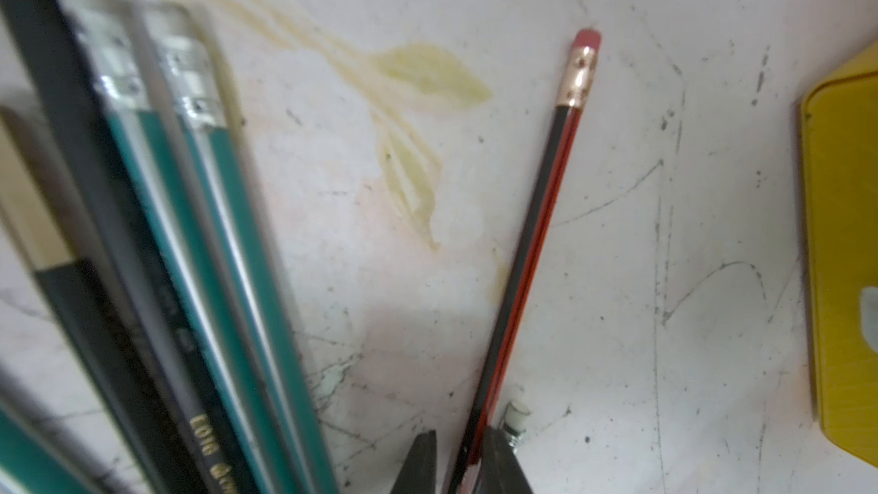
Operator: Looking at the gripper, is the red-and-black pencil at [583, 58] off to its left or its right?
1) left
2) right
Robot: 2
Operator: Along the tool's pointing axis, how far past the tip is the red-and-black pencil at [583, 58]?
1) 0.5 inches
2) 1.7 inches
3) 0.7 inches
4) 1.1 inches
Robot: 2
